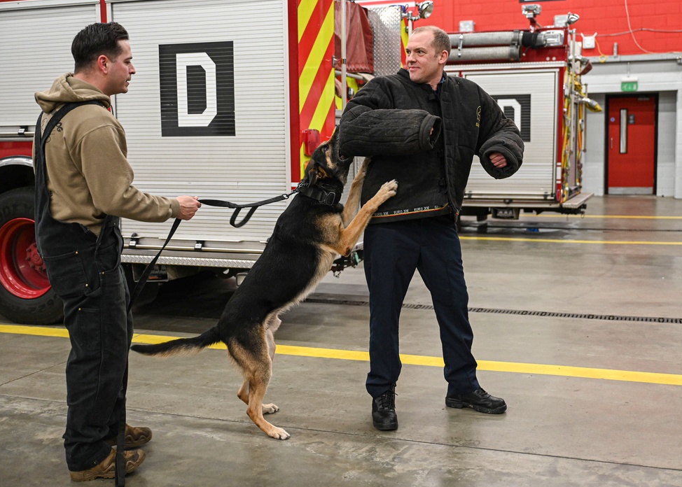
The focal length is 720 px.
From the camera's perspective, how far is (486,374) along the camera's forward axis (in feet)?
15.1

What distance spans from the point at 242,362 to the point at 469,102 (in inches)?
71.7

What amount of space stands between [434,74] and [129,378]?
269 centimetres

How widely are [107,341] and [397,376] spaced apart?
5.05ft

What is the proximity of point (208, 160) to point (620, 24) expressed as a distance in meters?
15.5

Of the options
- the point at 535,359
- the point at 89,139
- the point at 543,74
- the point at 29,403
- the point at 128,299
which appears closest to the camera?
the point at 89,139

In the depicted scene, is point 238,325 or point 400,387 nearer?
point 238,325

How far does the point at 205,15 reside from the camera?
5.40 meters

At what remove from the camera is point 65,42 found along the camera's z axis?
5702mm

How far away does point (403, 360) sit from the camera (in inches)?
195

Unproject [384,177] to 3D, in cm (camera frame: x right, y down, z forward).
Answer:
(23, -35, 378)

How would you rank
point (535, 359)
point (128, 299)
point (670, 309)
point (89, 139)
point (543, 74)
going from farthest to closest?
point (543, 74) > point (670, 309) > point (535, 359) > point (128, 299) > point (89, 139)

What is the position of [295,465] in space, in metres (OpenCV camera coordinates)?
(-0.21, 1.03, 3.33)

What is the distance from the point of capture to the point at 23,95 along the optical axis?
5.83 m

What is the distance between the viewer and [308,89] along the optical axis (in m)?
5.34

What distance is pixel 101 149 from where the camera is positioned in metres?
2.92

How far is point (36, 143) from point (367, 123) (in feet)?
5.02

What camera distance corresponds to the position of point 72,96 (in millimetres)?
2964

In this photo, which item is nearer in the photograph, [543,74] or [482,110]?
[482,110]

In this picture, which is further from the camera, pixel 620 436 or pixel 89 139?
pixel 620 436

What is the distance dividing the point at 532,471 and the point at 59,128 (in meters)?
2.52

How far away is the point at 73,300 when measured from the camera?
10.1 feet

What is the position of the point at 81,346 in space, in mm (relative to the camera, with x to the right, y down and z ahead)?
(-1117, 442, 3091)
